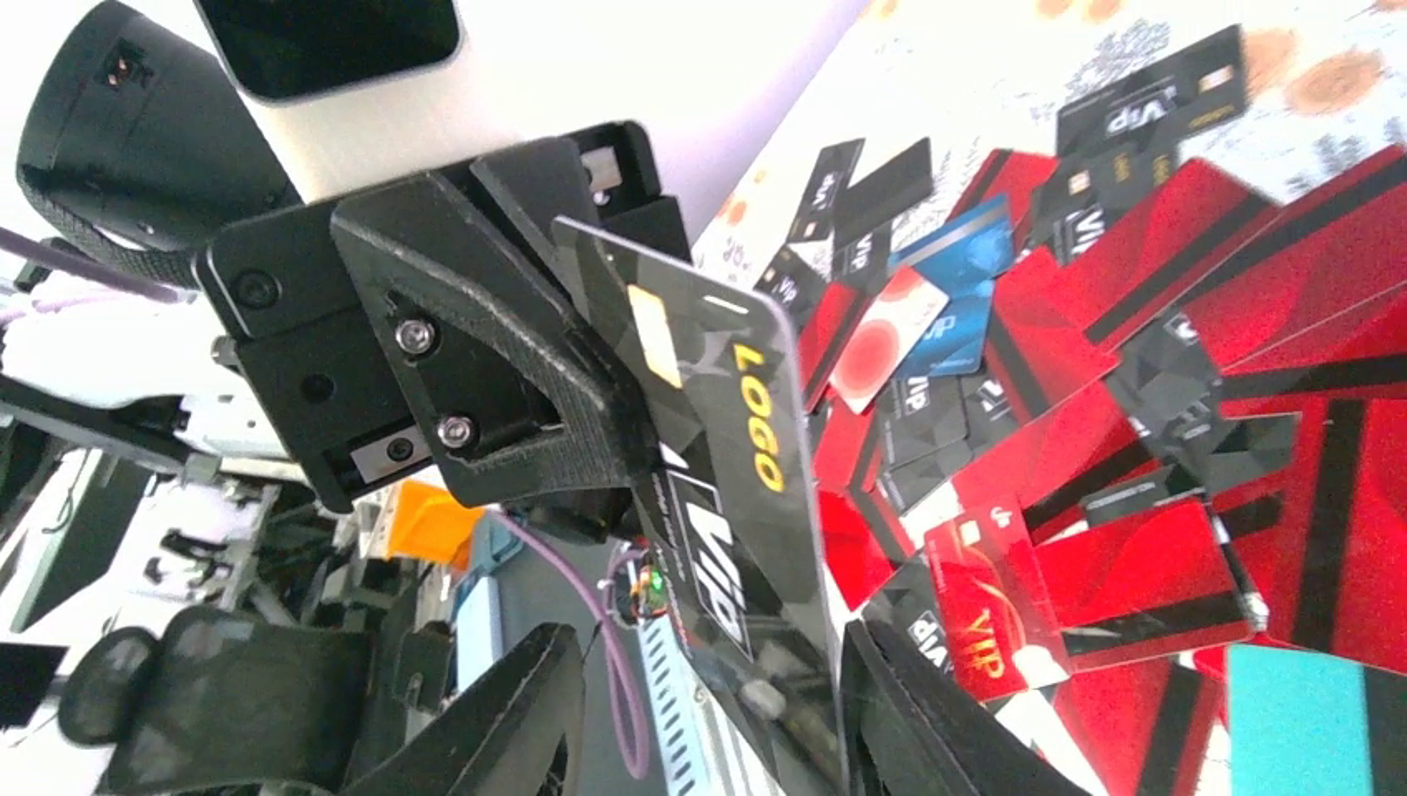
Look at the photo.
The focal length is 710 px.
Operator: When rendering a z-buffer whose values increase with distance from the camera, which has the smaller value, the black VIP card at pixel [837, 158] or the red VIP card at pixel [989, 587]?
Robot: The red VIP card.
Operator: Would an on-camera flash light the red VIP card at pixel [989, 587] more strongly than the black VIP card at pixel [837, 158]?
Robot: Yes.
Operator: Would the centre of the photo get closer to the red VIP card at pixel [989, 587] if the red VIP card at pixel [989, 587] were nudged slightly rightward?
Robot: No.
